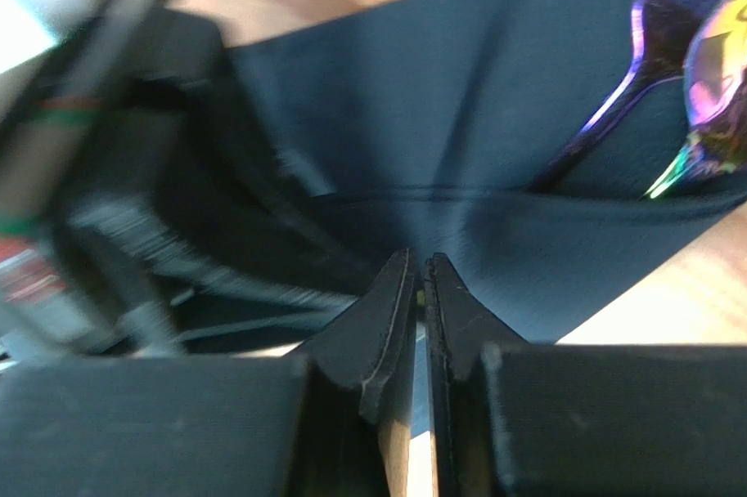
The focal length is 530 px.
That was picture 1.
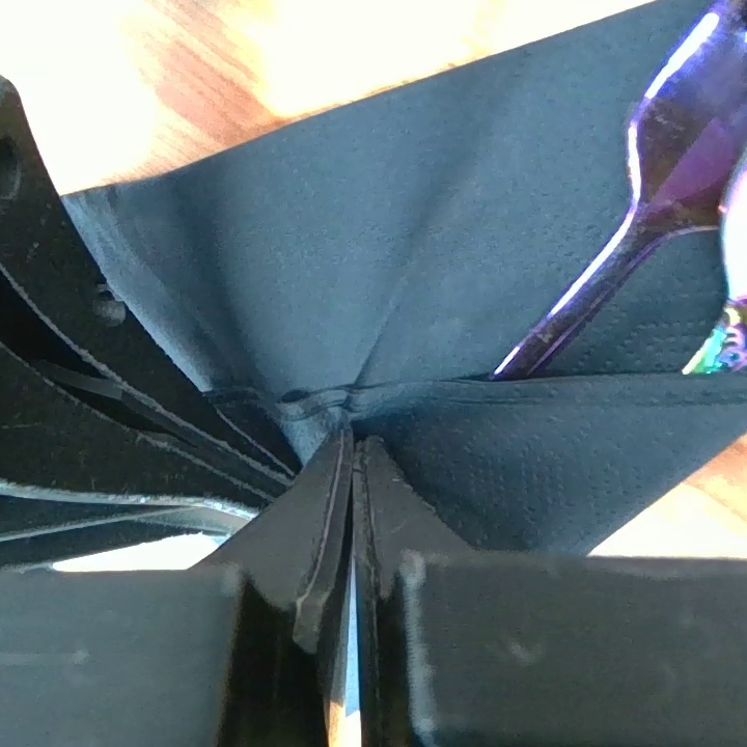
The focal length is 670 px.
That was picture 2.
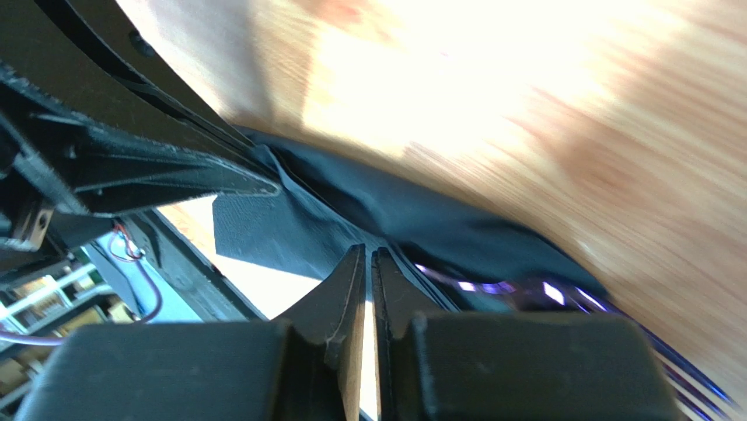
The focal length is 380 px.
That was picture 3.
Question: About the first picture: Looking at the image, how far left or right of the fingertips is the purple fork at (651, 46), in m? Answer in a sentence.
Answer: The lateral shift required before the jaws line up with the purple fork at (651, 46) is 0.049 m to the right.

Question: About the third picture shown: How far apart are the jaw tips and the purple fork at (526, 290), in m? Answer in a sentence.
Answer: Distance from the claw tips to the purple fork at (526, 290) is estimated at 0.059 m.

